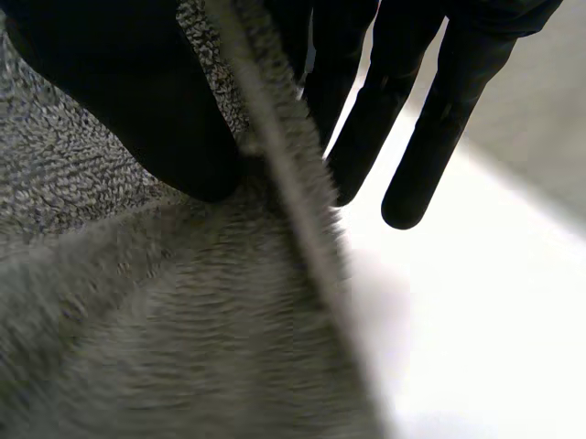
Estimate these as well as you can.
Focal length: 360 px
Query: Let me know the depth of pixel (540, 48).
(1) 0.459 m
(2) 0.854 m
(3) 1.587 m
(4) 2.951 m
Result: (1) 0.459 m
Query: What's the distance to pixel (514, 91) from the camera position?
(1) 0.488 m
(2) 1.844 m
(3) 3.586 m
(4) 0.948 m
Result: (1) 0.488 m
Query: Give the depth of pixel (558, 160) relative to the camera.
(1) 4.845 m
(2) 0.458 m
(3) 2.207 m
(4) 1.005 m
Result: (2) 0.458 m
